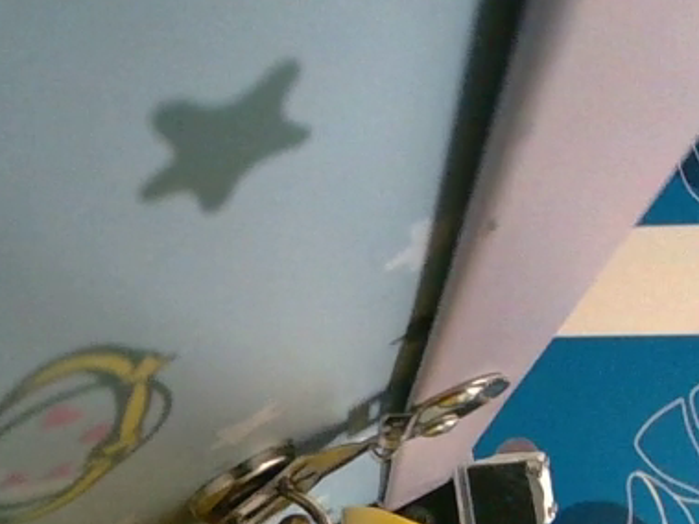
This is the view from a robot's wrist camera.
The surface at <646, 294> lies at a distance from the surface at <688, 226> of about 8.7cm.
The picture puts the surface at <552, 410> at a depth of 69.5cm.
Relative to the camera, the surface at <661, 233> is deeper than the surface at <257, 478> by 67.5cm.
